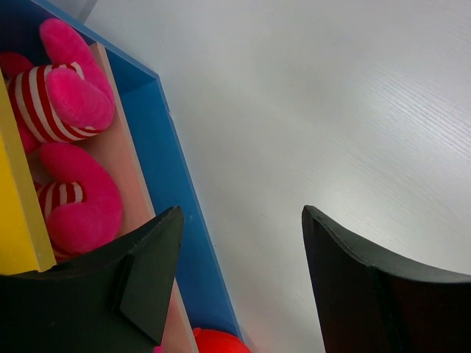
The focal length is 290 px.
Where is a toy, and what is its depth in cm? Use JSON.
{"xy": [62, 99], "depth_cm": 21.2}
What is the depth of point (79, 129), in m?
0.245
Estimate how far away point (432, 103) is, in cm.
36.2
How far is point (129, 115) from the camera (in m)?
0.446
